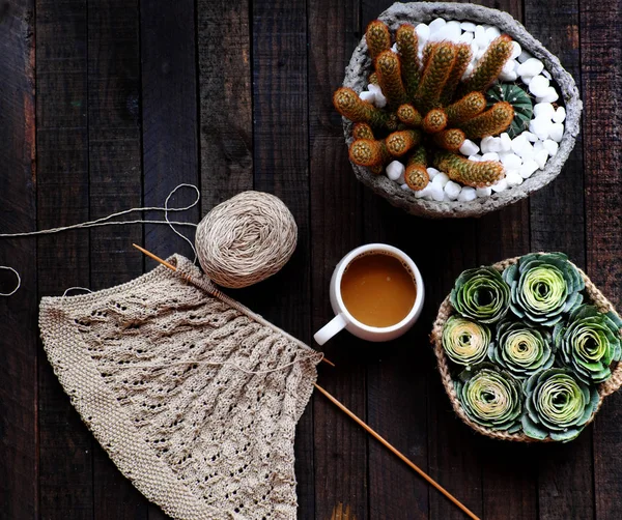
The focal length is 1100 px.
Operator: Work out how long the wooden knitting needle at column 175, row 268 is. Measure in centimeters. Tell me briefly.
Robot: Approximately 21.7 centimeters.
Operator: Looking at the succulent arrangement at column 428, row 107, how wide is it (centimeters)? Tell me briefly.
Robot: 14.9 centimeters, roughly.
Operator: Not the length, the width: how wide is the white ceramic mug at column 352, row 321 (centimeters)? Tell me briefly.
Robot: 8.3 centimeters, roughly.
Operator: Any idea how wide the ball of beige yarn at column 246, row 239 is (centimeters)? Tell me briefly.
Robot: 9.2 centimeters wide.
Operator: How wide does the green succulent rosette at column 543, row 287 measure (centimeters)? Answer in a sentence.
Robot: It measures about 6.4 centimeters.
